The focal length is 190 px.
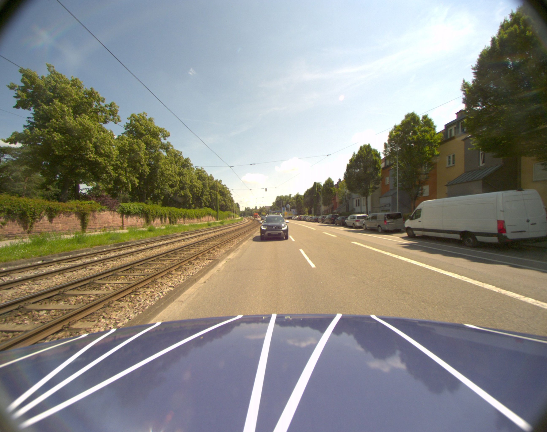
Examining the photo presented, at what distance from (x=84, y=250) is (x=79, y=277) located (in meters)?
4.26

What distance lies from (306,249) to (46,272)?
9590 mm

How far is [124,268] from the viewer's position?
6593 millimetres

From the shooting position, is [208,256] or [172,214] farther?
[172,214]

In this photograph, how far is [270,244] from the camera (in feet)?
37.1

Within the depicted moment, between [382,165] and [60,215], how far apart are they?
4111cm

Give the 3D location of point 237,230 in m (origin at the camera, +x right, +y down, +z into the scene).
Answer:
(-4.35, 1.41, 22.65)

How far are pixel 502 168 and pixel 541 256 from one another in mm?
10122

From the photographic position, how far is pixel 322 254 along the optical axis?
8149 mm

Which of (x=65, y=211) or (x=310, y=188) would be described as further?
(x=310, y=188)

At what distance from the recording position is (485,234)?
885 centimetres

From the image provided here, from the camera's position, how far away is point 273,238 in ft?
38.8

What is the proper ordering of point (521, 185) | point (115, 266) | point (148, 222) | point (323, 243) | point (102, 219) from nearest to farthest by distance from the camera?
point (115, 266) → point (323, 243) → point (521, 185) → point (102, 219) → point (148, 222)

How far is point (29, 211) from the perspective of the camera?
1185cm

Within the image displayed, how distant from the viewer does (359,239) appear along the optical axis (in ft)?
41.1

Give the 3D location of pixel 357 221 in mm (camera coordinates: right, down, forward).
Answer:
(10060, 378, 23221)

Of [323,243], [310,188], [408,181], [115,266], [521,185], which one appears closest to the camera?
[115,266]

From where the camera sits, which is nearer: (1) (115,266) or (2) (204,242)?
(1) (115,266)

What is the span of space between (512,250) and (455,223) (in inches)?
89.0

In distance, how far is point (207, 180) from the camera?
54.6 m

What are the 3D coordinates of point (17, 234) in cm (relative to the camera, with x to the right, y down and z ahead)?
(-1545, 98, 1156)

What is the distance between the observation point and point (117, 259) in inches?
291

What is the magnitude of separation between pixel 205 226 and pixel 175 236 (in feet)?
29.0
